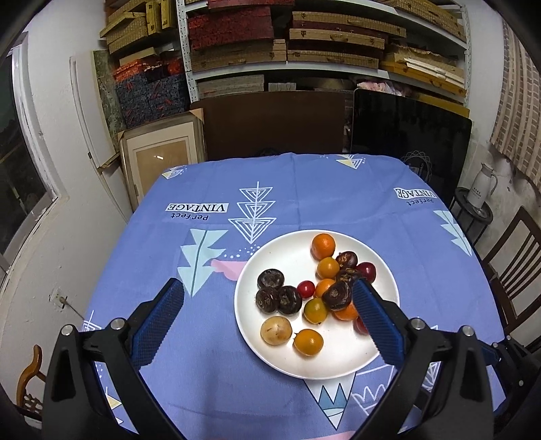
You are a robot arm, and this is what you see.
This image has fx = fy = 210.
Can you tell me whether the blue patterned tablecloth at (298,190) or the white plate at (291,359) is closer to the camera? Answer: the white plate
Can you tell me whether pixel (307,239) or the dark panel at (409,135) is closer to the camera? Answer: pixel (307,239)
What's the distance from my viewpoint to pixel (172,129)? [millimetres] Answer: 1060 mm
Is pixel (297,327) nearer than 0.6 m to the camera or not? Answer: yes
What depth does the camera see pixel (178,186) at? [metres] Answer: 0.587 m
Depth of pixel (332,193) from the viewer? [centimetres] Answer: 50.8 cm
